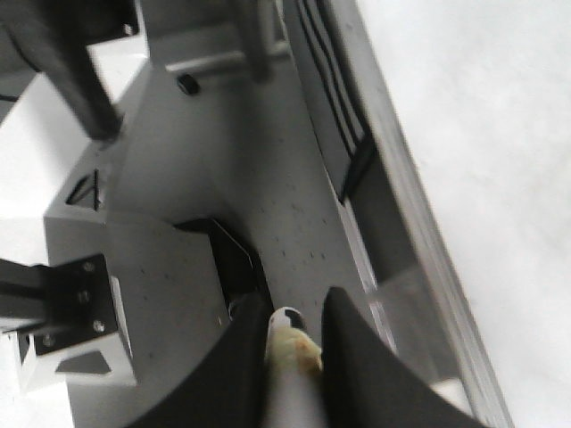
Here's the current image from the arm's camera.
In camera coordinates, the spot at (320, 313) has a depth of 97 mm.
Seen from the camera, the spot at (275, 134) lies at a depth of 1249 mm.
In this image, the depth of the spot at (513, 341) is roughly 247 mm.
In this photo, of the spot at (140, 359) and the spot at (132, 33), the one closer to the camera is the spot at (132, 33).
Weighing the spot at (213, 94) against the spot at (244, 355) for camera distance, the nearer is the spot at (244, 355).
